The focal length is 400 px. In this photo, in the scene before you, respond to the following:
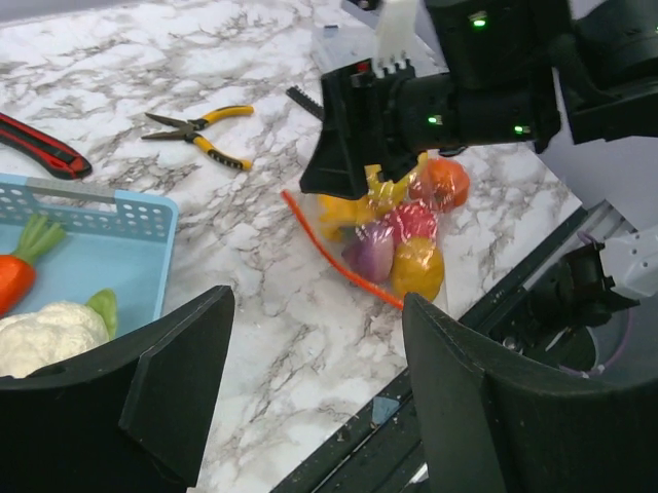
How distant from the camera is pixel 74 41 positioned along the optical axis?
1.911ft

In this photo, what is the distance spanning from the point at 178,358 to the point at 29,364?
31.1 cm

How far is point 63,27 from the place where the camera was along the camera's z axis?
0.59 metres

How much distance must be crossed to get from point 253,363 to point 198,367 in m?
0.36

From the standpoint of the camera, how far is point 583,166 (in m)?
0.73

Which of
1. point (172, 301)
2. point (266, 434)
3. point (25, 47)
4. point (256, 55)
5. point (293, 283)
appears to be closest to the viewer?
point (266, 434)

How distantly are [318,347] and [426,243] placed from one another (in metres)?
0.18

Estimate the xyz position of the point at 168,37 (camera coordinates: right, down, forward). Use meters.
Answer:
(-0.261, -0.341, 0.635)

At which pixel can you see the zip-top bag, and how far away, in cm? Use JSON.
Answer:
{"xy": [355, 231], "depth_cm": 50.3}

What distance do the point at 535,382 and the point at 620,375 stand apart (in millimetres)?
665

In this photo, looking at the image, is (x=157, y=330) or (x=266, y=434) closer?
(x=157, y=330)

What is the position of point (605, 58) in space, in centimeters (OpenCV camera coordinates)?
(15.8, -11.2, 23.1)

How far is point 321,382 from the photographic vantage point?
0.47m

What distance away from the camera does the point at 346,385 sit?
18.59 inches

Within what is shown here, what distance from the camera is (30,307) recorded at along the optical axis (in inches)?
16.27

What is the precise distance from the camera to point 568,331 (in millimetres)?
592

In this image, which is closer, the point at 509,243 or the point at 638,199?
the point at 509,243

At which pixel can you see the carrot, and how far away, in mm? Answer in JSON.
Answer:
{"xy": [15, 276], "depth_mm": 394}

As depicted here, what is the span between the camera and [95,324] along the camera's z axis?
1.224 feet
